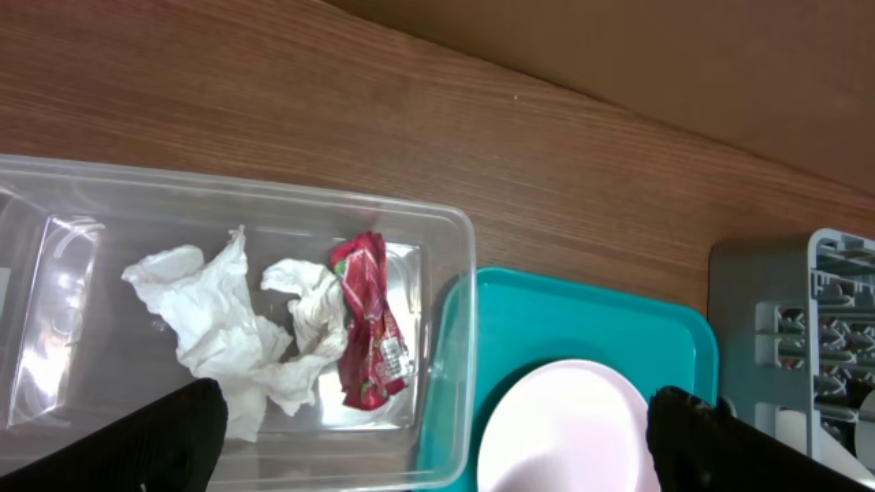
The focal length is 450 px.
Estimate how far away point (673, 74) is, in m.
0.426
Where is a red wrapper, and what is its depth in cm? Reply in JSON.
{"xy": [372, 366], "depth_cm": 34.2}
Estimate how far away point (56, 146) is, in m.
0.344
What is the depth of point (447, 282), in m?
0.401
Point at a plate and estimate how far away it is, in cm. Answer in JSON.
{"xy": [566, 428], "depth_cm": 41.6}
